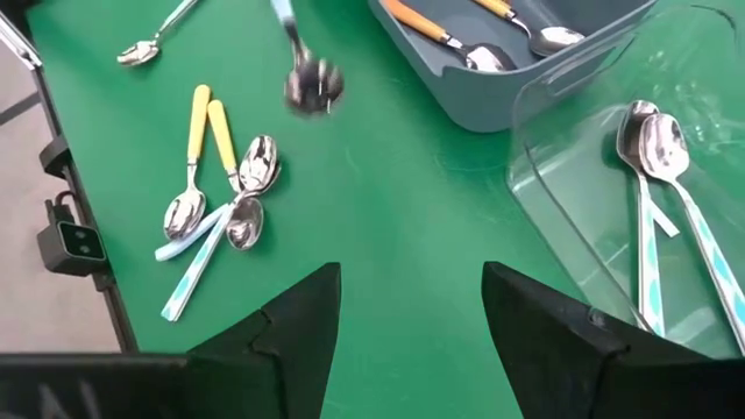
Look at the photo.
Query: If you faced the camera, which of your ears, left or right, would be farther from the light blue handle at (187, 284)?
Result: left
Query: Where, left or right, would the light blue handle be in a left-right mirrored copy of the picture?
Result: right
